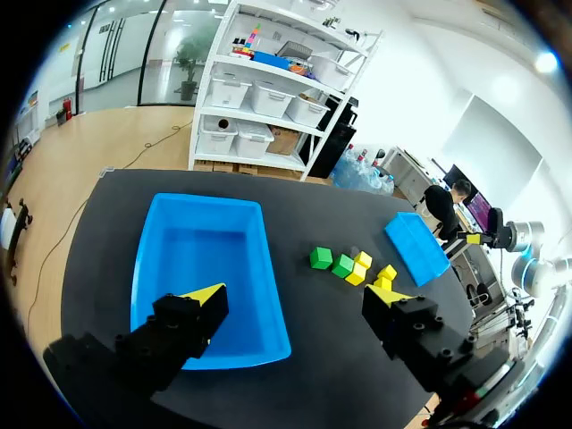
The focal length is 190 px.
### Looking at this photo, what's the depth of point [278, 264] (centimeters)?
About 31.8 centimeters.

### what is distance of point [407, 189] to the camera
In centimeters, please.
Estimated at 272.9 centimeters.

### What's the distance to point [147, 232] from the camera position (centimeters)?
18.3 centimeters or so.

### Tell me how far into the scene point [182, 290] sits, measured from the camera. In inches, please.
It's roughly 8.5 inches from the lens.

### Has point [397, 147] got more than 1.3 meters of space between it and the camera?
yes

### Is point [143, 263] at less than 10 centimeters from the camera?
no

